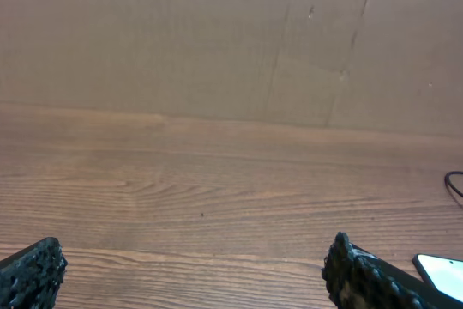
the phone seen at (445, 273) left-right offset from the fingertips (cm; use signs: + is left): -26.3
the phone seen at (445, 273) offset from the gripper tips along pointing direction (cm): 13.9
